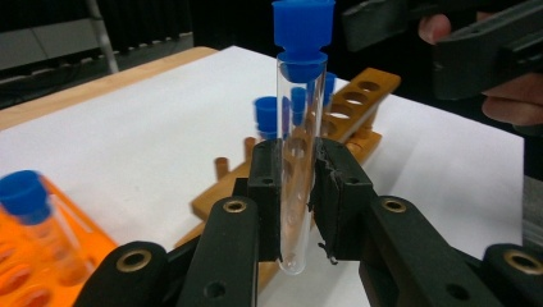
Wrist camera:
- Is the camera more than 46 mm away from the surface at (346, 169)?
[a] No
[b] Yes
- b
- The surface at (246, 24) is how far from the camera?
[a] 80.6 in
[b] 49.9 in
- b
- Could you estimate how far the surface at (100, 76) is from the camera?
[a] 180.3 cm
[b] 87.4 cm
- a
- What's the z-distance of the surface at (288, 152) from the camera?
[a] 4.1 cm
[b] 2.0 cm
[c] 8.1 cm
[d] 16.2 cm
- c
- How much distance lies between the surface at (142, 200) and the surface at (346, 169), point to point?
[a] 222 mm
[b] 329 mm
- a
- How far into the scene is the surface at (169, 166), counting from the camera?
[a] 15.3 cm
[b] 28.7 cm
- b
